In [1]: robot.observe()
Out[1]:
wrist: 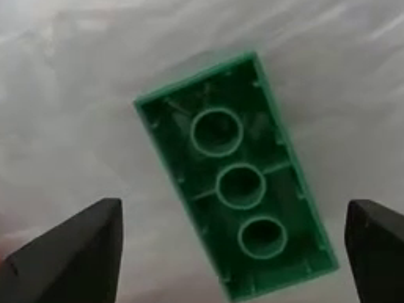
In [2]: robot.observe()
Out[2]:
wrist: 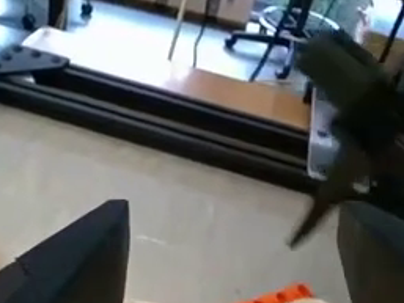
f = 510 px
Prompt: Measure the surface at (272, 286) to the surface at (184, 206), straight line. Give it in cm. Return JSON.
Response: {"estimate_cm": 8.8}

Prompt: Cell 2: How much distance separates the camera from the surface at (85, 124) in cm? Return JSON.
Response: {"estimate_cm": 43.8}

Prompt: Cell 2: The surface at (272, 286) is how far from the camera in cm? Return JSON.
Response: {"estimate_cm": 33.7}

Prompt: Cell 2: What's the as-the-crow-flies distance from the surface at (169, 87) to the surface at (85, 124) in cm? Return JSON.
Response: {"estimate_cm": 10.9}

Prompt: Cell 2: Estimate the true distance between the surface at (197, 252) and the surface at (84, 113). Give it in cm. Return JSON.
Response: {"estimate_cm": 16.7}

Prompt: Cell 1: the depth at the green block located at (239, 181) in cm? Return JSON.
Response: {"estimate_cm": 14.0}

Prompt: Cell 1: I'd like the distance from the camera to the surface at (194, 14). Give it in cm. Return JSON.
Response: {"estimate_cm": 14.1}

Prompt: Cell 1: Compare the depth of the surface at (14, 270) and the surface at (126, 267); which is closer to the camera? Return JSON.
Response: {"estimate": "surface at (14, 270)"}

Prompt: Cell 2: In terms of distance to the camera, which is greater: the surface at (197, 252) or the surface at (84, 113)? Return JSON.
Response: {"estimate": "surface at (84, 113)"}

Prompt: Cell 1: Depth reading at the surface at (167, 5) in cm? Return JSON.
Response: {"estimate_cm": 14.0}

